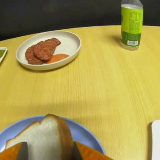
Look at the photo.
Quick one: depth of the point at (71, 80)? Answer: 33.7 cm
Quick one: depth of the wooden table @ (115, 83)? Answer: 32.1 cm
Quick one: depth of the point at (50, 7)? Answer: 51.8 cm
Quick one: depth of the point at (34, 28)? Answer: 58.4 cm
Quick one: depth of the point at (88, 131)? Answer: 21.4 cm
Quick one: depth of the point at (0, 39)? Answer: 60.2 cm
